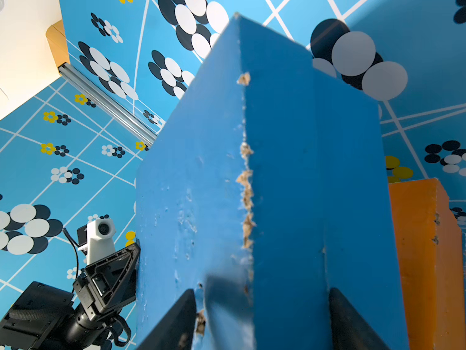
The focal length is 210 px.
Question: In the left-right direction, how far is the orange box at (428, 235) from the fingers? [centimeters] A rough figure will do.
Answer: Estimate: 16 cm to the right.

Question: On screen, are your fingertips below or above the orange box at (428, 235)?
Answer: In the photo, the fingertips are below the orange box at (428, 235).

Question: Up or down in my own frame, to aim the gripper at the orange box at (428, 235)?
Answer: Shift down.

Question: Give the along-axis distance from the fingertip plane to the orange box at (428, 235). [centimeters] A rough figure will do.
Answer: The orange box at (428, 235): 10 cm.

